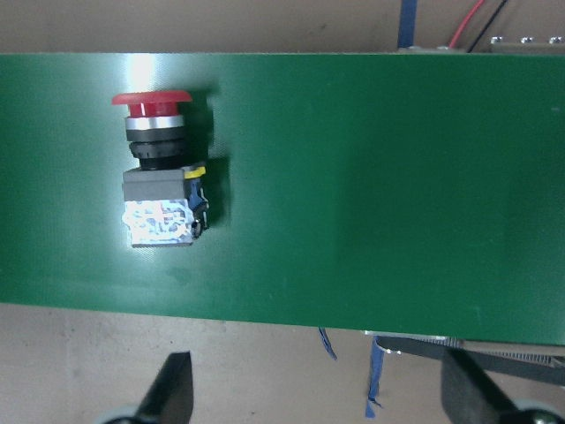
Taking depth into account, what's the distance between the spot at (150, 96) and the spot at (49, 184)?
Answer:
~92 millimetres
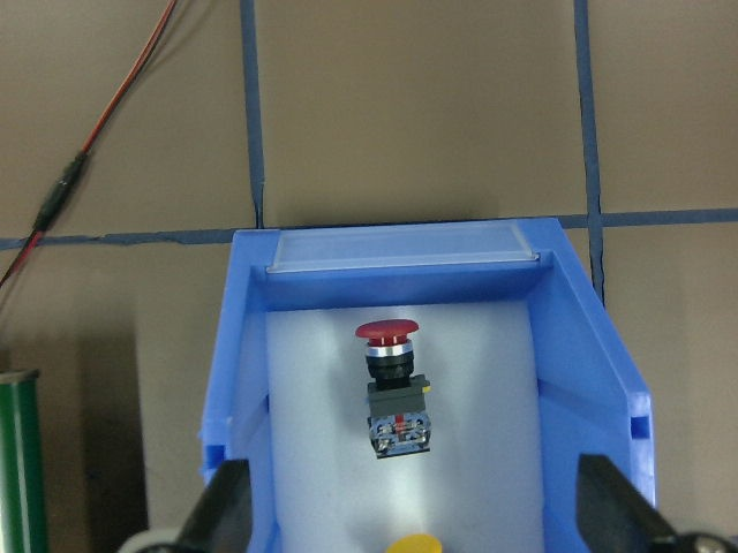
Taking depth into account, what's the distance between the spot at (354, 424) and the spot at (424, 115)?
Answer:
~218 millimetres
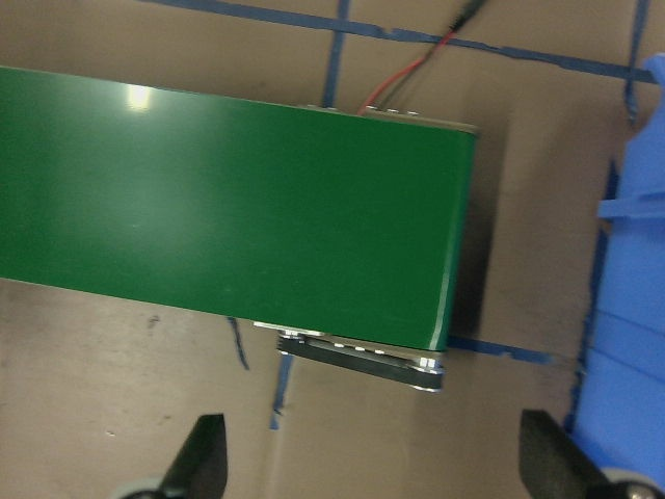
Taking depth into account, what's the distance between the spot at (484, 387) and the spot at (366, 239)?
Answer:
~174 millimetres
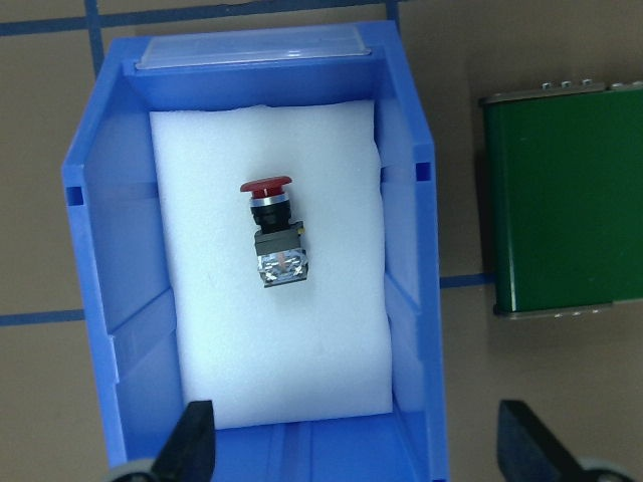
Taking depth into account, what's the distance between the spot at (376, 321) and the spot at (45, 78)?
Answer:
~330 millimetres
